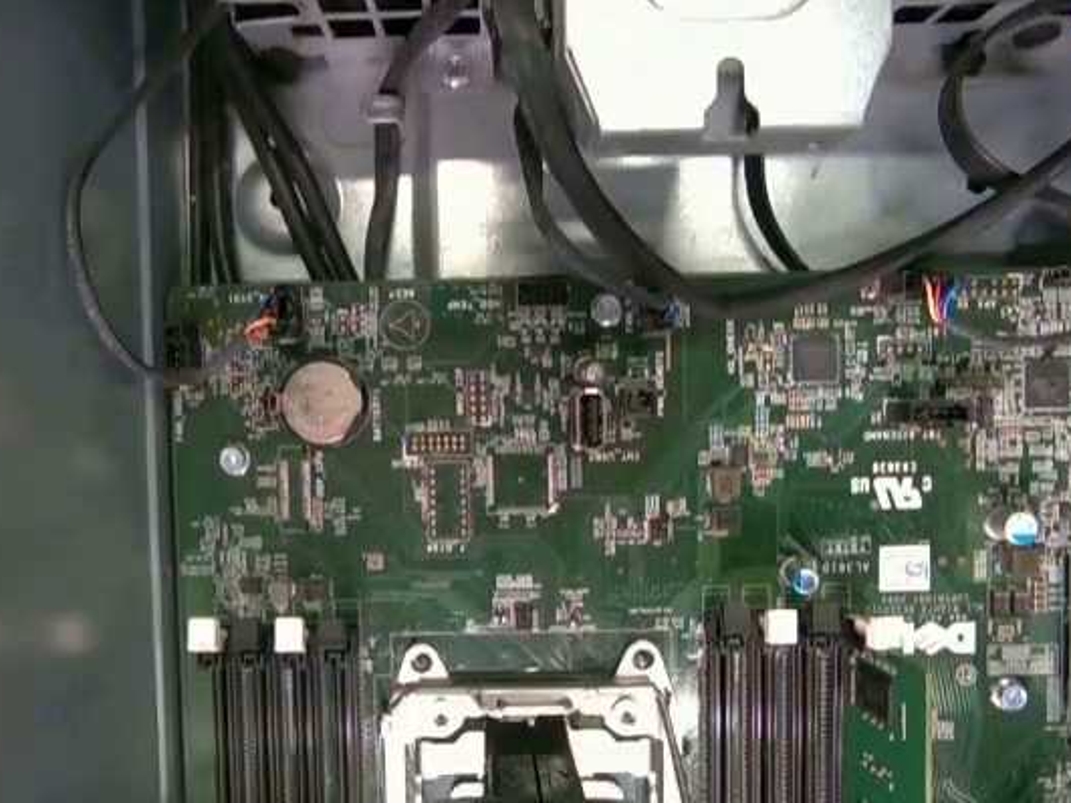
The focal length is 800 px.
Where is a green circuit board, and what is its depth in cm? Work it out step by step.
Position in the image: (529, 477)
Edges: (177, 577), (1063, 592)
Size in pixels = √((1063 − 177)² + (592 − 577)²) = 886 px
Physical size ≈ 22.5 cm
Depth = focal length × physical size ÷ size in pixels = 800 × 22.5 ÷ 886 = 20.3 cm
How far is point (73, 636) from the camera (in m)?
0.160
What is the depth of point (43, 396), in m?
0.151
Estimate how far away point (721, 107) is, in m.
0.119
